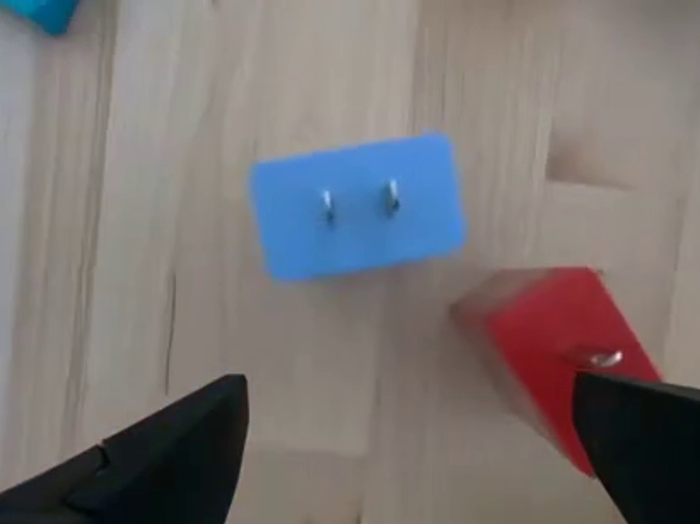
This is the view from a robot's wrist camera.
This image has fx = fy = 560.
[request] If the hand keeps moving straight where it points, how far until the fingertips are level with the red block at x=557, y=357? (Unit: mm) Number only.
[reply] 17
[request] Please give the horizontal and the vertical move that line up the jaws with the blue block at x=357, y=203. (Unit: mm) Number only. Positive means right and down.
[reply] [-13, -34]
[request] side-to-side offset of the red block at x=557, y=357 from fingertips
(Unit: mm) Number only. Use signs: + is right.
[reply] +32
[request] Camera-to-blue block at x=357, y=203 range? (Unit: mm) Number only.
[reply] 122
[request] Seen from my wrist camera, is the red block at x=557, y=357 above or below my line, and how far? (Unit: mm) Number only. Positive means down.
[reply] -1
